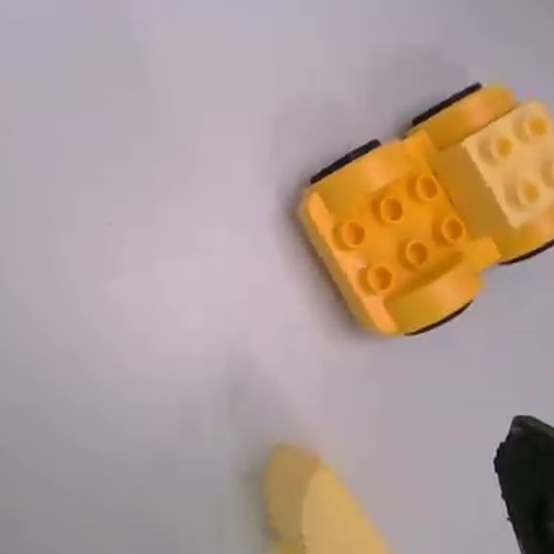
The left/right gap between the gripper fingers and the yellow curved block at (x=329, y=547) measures 0.031 meters right.
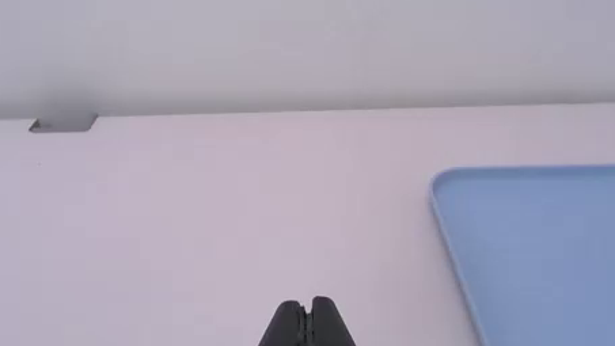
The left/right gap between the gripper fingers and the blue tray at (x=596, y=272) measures 0.202 meters right.
